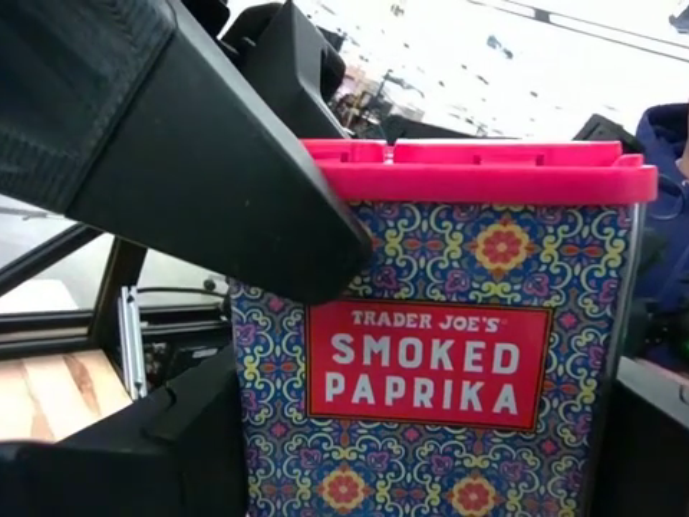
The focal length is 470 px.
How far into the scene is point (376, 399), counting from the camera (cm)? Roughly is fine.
7 cm

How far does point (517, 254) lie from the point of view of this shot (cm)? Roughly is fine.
6 cm

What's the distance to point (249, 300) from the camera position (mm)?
73 mm

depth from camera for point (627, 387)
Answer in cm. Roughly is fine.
7 cm

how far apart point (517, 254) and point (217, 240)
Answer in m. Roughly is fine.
0.04 m

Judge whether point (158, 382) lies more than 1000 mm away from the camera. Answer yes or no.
No

